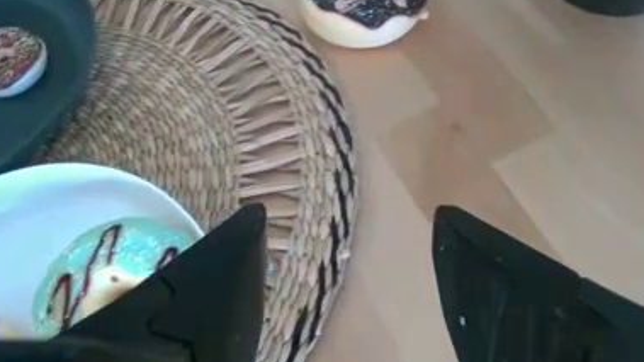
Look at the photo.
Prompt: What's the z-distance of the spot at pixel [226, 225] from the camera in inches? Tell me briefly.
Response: Maybe 3.7 in.

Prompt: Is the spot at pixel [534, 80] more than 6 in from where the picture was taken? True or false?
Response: True.

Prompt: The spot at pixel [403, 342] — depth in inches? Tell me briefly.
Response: Around 10.3 in.

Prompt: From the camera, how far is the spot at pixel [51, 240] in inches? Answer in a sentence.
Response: The camera is 11.2 in from the spot at pixel [51, 240].

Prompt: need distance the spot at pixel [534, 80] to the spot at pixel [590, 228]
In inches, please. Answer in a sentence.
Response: I'd say 3.7 in.

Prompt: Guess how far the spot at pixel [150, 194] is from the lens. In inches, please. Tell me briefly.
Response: Close to 10.8 in.

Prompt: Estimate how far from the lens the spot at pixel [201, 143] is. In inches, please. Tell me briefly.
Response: Around 12.3 in.

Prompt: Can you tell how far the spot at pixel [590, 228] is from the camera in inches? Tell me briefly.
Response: 11.1 in, roughly.

